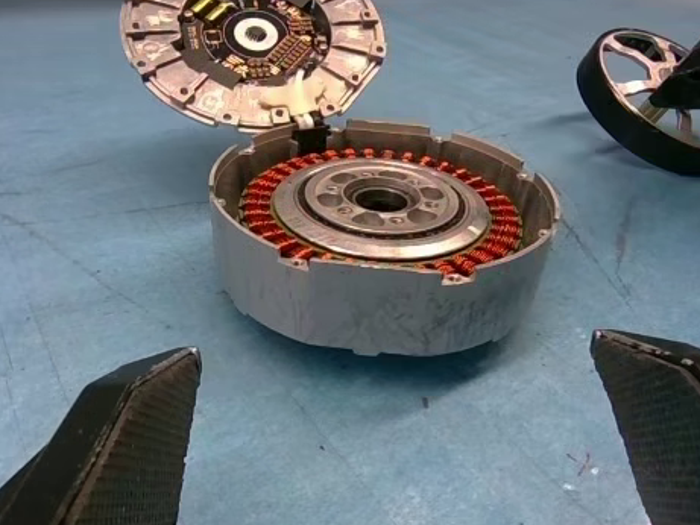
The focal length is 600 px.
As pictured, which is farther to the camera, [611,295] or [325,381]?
[611,295]

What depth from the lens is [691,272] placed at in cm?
20.2

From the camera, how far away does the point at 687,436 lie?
7.6cm

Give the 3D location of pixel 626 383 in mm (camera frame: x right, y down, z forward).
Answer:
(44, 19, 95)

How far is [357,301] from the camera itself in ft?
0.453

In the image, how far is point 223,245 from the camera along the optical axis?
0.501ft

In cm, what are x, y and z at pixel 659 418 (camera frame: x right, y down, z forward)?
(4.3, 2.2, 8.4)

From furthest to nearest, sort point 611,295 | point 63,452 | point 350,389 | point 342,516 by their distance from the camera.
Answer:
1. point 611,295
2. point 350,389
3. point 342,516
4. point 63,452

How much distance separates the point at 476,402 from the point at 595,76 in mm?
193

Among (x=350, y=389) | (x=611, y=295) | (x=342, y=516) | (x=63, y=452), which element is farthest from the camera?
(x=611, y=295)

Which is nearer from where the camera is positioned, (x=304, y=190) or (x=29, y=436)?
(x=29, y=436)

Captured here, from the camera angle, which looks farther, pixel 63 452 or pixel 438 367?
pixel 438 367

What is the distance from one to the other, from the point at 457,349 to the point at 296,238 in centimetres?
5.0

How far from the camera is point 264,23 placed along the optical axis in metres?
0.215

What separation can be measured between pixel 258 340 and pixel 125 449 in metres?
0.087

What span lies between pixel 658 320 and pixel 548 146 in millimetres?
122

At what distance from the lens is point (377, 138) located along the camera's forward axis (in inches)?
7.98

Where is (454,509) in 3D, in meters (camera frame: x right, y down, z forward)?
(0.022, 0.051, 0.123)

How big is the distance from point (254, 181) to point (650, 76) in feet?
0.680

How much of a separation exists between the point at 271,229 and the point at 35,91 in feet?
0.644

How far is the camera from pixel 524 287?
151mm

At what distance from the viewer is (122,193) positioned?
21.7 cm

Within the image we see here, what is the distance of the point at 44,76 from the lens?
303 millimetres
